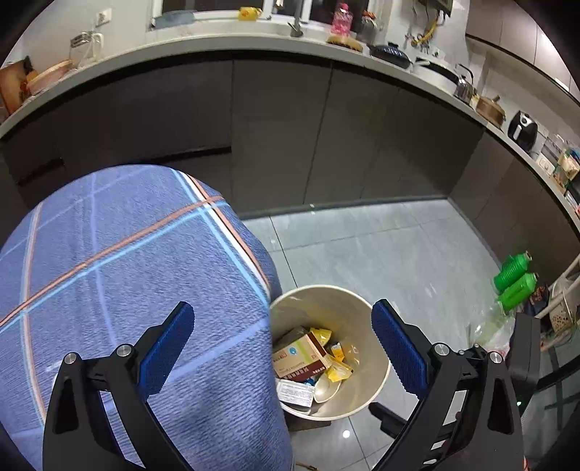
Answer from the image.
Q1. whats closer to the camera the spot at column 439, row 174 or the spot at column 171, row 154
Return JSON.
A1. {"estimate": "spot at column 171, row 154"}

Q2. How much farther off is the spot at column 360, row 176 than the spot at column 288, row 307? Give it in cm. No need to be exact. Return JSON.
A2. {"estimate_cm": 71}

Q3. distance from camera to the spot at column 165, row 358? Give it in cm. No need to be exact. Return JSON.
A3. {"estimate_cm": 8}

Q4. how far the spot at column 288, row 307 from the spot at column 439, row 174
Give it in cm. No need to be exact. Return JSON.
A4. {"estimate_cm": 148}

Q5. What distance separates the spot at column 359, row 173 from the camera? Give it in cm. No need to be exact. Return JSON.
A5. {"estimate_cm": 101}

